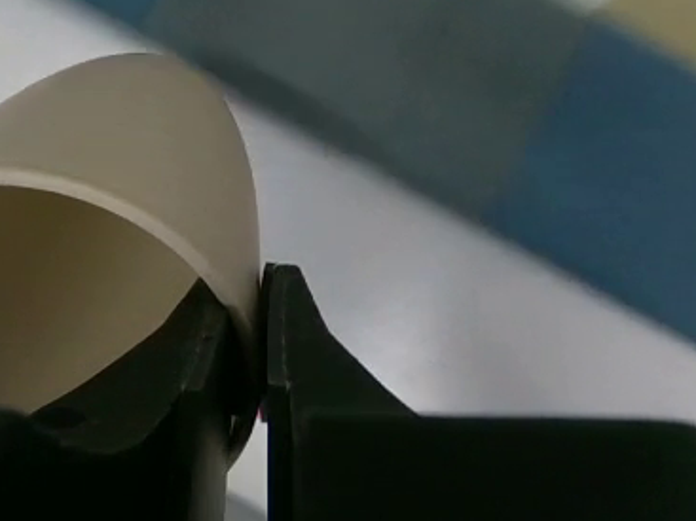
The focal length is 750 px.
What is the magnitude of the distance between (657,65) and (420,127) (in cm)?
8.3

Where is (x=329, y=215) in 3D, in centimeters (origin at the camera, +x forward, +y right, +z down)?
(29.0, -0.8, -1.8)

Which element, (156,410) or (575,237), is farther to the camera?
(575,237)

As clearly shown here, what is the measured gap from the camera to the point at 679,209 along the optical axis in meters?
0.278

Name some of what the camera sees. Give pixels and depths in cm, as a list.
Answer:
- cup (42, 251): 17.8 cm

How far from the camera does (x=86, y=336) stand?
6.91 inches

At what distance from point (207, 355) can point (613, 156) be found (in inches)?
8.38

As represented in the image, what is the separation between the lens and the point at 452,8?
254mm

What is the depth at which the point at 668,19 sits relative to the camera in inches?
9.96

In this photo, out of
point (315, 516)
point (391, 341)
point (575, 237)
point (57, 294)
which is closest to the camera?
point (315, 516)

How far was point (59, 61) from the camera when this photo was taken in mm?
272

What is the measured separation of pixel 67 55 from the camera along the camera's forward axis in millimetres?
271

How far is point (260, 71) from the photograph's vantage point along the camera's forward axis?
10.44 inches

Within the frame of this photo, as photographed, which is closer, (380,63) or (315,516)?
(315,516)

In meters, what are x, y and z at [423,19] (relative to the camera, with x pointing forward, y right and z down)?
(0.256, 0.026, -0.084)

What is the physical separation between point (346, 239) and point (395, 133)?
4.7cm

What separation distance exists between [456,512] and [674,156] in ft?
0.875

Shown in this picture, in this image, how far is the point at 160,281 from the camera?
19.1cm
